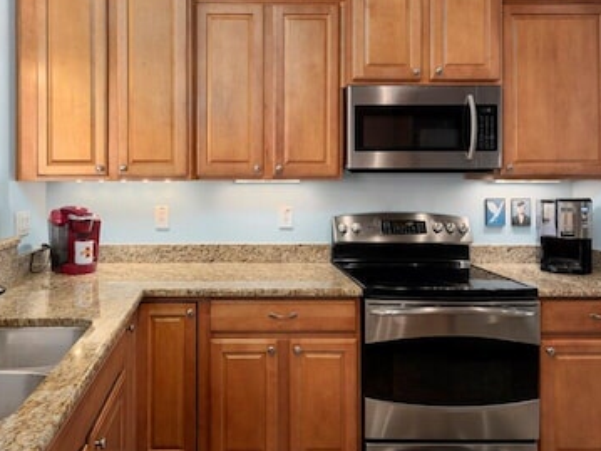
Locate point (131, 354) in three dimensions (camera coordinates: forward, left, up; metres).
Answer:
(2.24, 0.68, -0.51)

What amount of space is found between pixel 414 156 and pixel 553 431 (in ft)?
4.41

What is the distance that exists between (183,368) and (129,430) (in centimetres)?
34

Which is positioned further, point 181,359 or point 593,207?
point 593,207

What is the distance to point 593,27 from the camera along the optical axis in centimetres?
294

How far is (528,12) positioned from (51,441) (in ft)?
9.34

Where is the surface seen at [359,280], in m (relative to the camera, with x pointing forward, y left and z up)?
(2.69, -0.26, -0.25)

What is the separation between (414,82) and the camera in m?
2.79

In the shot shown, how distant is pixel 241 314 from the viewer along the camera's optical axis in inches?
98.6

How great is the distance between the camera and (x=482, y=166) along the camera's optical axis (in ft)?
9.40

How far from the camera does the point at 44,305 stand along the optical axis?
80.3 inches

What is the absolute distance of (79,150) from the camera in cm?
258

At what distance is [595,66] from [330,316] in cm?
183

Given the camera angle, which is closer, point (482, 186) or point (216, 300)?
point (216, 300)

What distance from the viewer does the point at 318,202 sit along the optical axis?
10.3 ft

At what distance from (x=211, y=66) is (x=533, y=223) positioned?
196cm

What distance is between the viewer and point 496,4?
9.18 ft

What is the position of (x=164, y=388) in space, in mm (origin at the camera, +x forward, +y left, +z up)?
(2470, 593, -699)

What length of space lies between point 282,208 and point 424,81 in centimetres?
98

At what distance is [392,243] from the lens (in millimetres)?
3139

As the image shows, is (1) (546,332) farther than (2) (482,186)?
No
